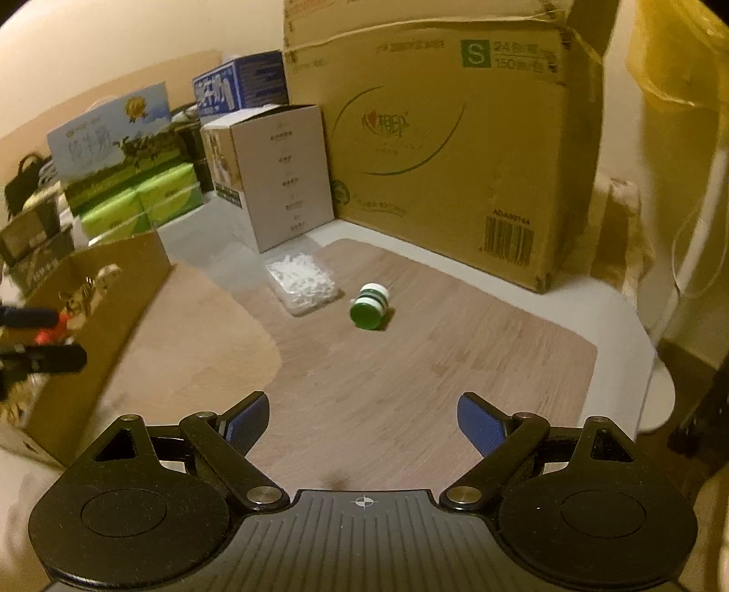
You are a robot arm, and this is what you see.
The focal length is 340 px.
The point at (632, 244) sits 0.386m from the camera.
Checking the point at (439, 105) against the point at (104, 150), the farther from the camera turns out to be the point at (104, 150).
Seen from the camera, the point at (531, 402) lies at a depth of 0.237m.
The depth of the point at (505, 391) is 0.248m.
